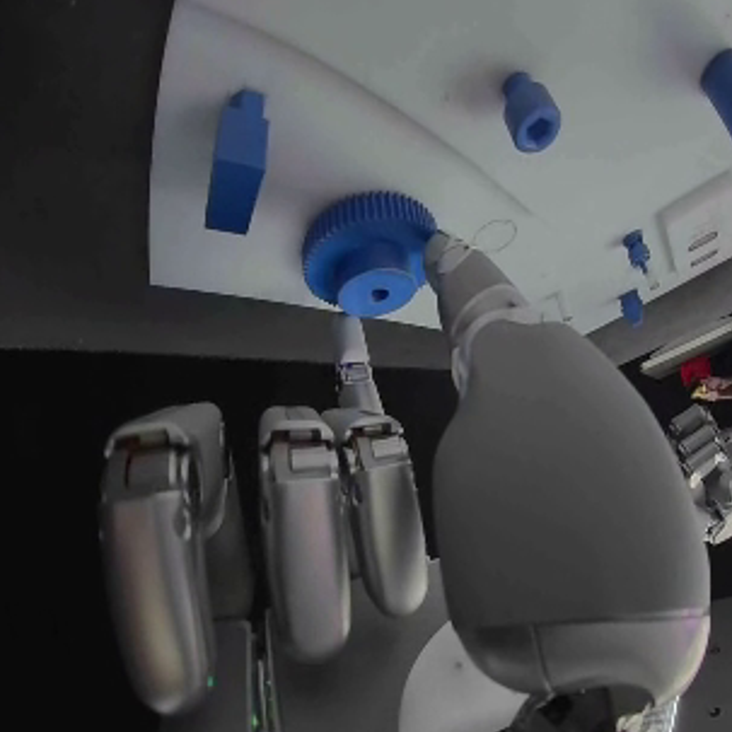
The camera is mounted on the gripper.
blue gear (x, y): (363,247)
